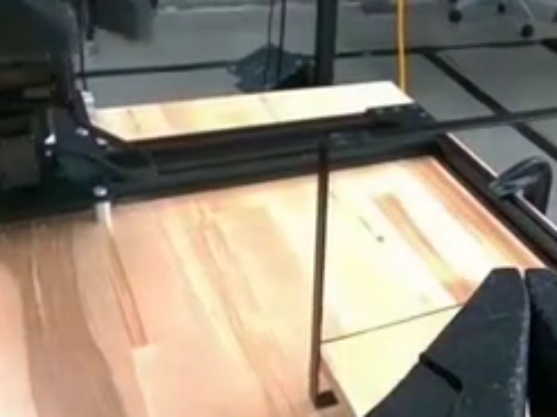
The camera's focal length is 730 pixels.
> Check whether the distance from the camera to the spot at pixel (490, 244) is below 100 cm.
Yes.
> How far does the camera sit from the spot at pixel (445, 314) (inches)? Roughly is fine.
18 in.
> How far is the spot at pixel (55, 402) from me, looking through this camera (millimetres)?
471 mm.
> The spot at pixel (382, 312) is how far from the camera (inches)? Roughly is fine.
21 in.
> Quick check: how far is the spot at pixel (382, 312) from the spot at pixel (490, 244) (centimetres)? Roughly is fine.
13 cm.
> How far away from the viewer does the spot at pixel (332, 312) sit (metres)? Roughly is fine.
0.53 m.
